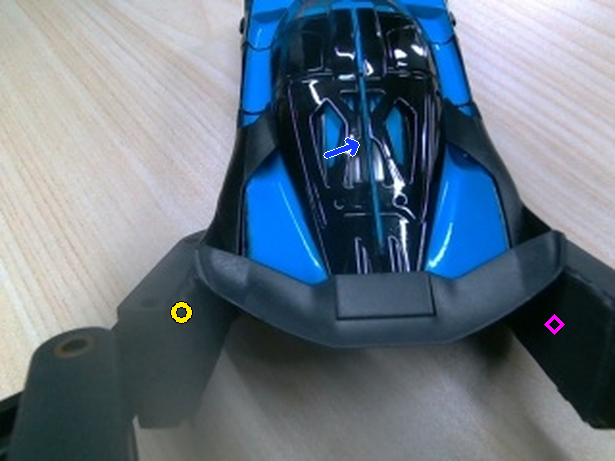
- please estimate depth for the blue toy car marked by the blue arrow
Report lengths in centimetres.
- 9.1 centimeters.
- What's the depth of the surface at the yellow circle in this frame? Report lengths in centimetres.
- 6.7 centimeters.
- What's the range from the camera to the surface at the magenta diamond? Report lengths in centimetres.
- 7.1 centimeters.
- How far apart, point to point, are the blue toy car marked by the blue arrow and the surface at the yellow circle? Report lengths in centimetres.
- 5.0 centimeters.
